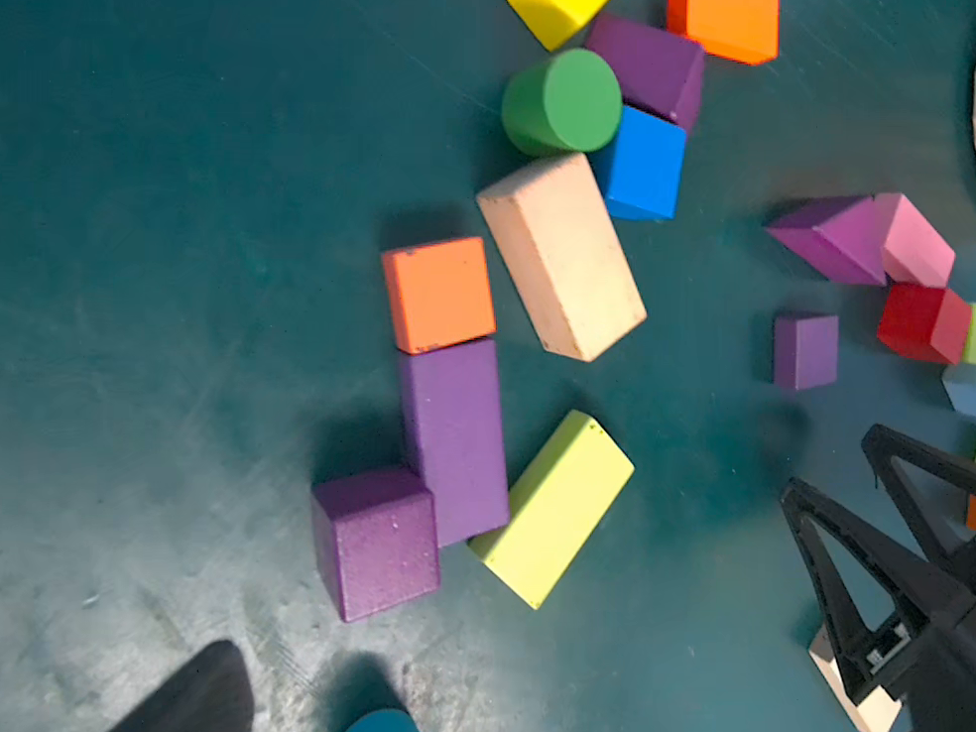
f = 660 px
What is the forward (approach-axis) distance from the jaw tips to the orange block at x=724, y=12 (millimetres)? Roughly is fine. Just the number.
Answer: 216
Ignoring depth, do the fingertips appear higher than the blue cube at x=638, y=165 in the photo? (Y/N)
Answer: N.
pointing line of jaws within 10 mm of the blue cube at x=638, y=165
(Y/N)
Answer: N.
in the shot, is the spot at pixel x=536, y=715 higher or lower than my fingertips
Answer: Lower.
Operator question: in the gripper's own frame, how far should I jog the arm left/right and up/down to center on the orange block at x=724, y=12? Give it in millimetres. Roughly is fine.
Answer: 59 right, 55 up
